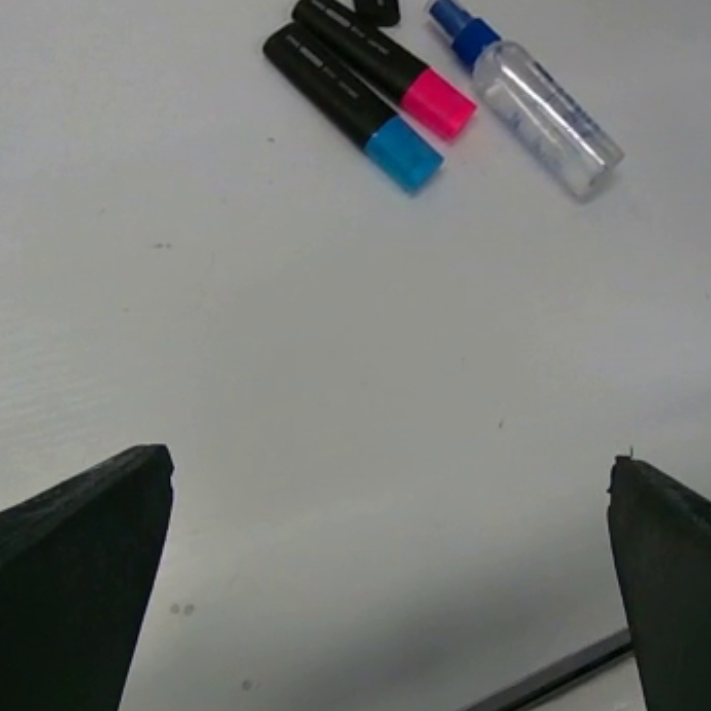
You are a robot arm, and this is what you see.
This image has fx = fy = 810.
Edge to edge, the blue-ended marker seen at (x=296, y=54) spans 1.0 inches.
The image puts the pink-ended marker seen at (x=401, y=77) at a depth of 16.0 inches.
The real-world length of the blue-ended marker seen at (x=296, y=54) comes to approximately 4.1 inches.
